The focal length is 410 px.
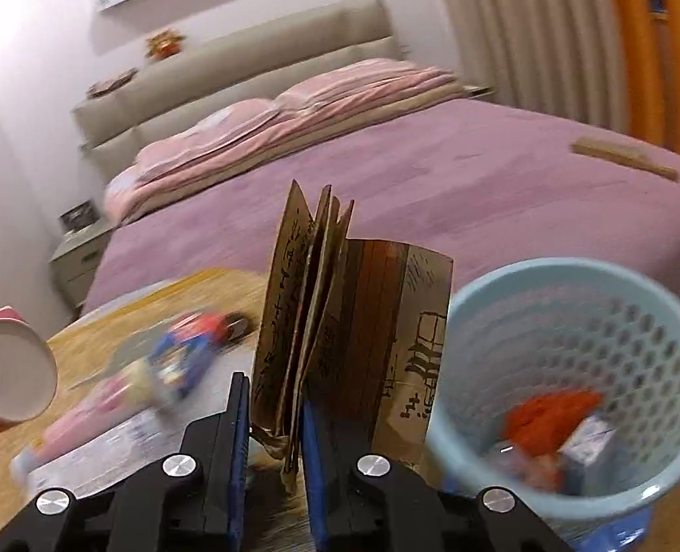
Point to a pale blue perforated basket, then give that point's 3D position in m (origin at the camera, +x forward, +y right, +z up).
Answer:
[576, 376], at (0.415, 0.283, -0.113)

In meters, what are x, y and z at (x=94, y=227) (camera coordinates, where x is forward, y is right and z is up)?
(2.033, -1.389, 0.294)

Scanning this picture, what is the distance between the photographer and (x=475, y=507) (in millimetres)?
66

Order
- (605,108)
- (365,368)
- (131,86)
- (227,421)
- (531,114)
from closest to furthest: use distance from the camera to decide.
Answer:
1. (227,421)
2. (365,368)
3. (531,114)
4. (605,108)
5. (131,86)

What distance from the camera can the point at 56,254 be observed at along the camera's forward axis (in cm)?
188.2

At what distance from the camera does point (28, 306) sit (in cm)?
158.3

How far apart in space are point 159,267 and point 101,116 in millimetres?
1341

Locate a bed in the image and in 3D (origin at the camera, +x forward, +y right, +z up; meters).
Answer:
[476,177], at (0.995, 0.356, 0.251)

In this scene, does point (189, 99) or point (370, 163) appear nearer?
point (370, 163)

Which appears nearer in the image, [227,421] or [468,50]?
[227,421]

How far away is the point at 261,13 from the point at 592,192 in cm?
207.0

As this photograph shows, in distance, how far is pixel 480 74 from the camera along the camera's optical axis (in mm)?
2286

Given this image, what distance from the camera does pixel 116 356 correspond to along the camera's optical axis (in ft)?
1.316

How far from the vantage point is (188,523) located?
5.9cm

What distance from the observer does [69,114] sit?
186.5 centimetres

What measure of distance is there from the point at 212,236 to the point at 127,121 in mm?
1268

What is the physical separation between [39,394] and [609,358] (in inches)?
19.22

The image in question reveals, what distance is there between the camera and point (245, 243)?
1.016m

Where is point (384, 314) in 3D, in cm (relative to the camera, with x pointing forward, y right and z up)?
(11.9, 1.3, -1.1)
